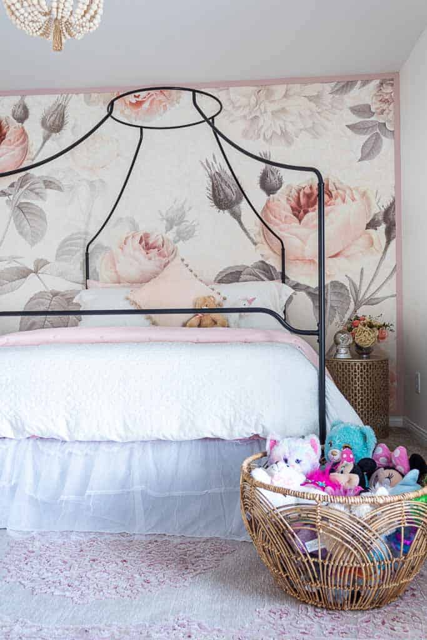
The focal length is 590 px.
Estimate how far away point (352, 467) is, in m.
1.785
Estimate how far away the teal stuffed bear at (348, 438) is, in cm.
189.1
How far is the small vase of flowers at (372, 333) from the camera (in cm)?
358.4
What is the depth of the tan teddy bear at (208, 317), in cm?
330.7
